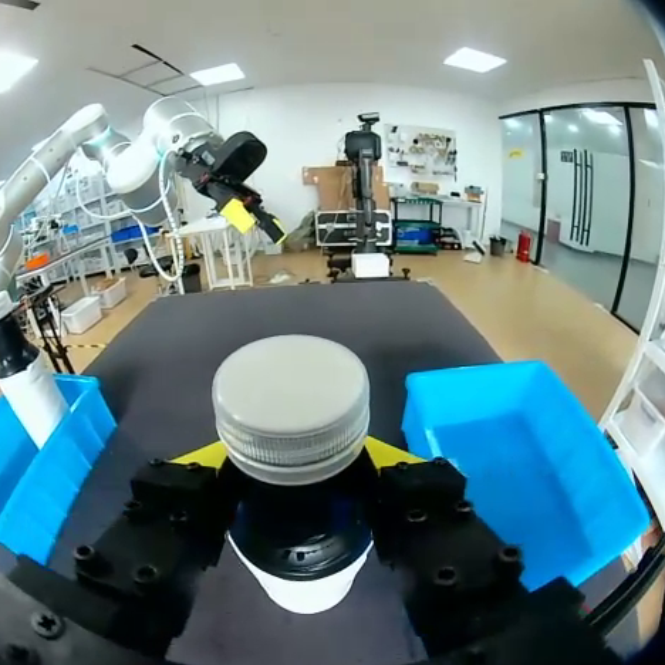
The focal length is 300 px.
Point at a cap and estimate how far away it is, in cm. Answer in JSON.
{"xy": [289, 394], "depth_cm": 7.7}
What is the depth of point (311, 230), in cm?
391.1
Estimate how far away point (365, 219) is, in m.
2.34
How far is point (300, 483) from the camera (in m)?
0.07
